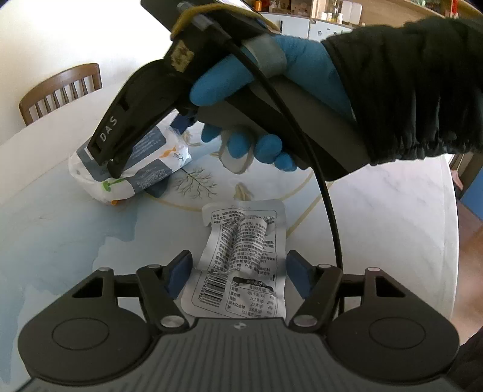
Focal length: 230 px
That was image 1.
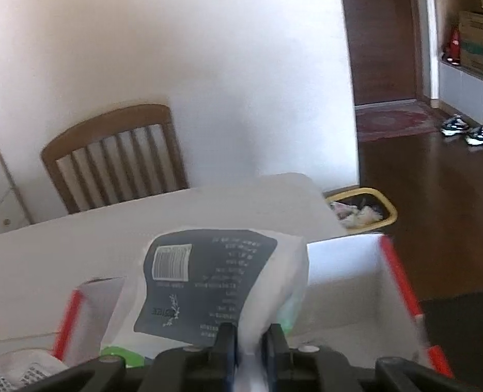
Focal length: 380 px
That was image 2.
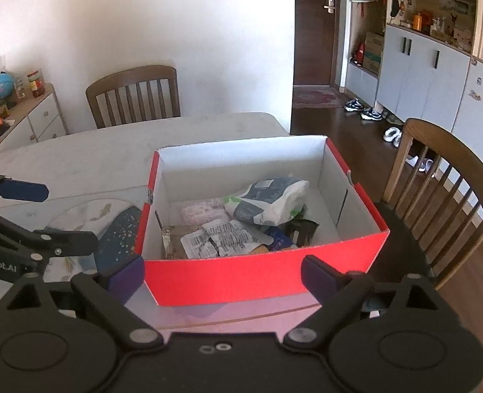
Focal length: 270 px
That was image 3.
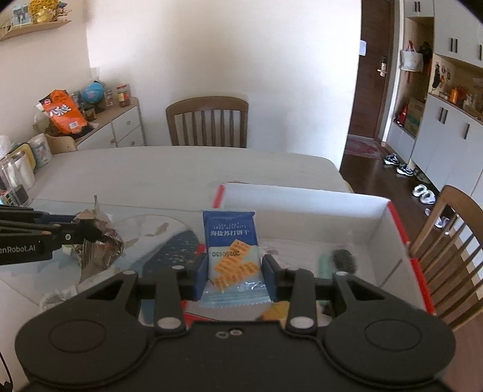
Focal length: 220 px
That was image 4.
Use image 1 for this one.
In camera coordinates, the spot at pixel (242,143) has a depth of 5.8 inches.
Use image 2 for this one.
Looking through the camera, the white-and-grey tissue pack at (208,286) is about 6.4 inches away.
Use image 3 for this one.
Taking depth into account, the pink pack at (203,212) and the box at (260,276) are 5.6 inches apart.
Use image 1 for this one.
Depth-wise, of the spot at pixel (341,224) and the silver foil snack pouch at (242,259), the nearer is the silver foil snack pouch at (242,259).
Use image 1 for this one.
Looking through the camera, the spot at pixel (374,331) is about 1.9 inches away.
